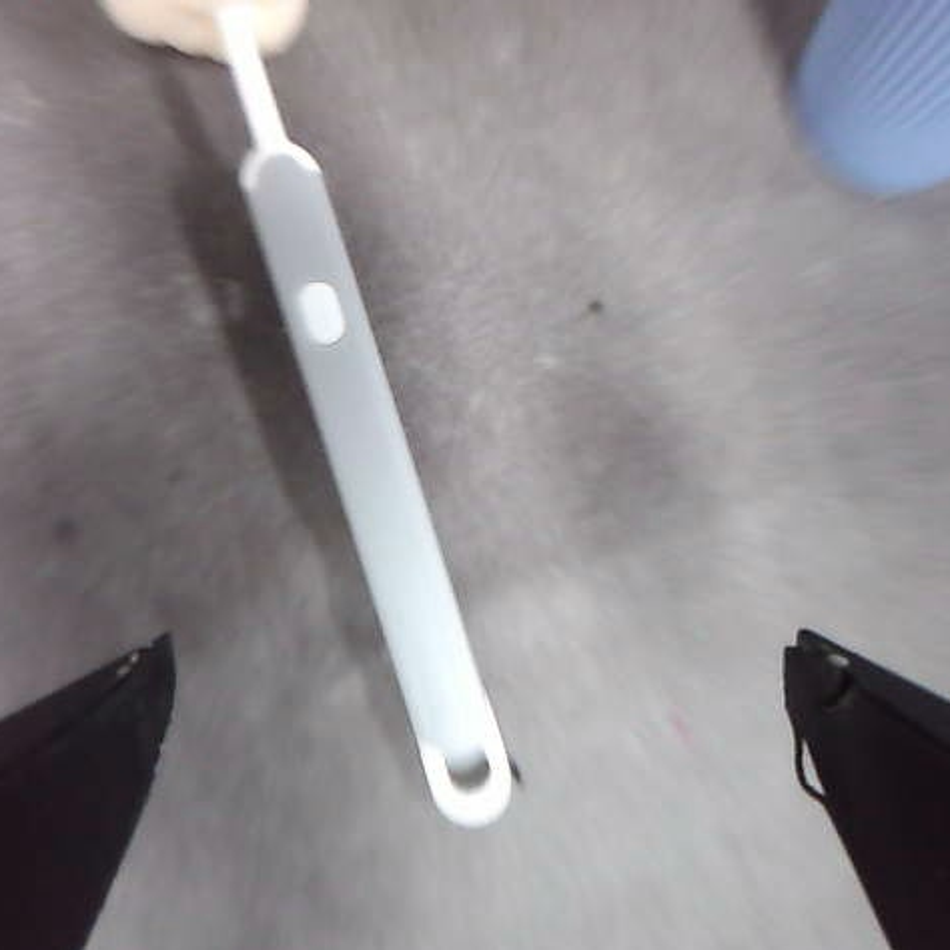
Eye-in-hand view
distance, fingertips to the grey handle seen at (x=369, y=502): 0.094 meters
